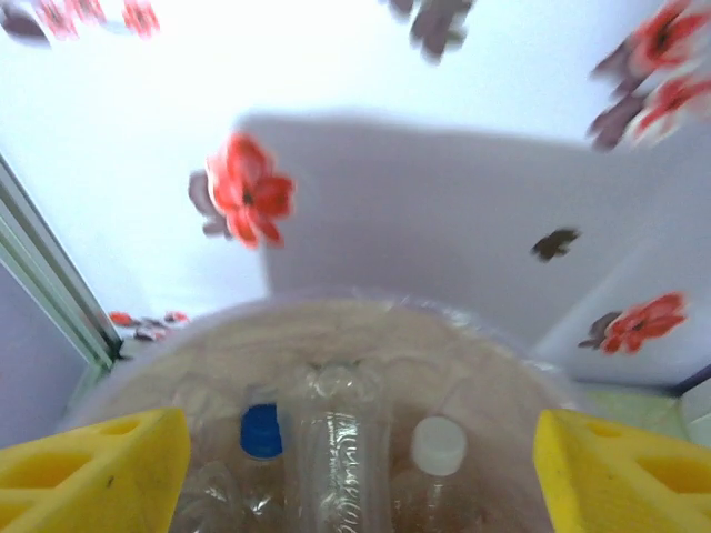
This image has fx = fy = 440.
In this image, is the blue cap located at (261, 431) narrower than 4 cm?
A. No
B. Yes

B

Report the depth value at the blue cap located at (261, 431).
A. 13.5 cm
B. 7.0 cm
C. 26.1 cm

C

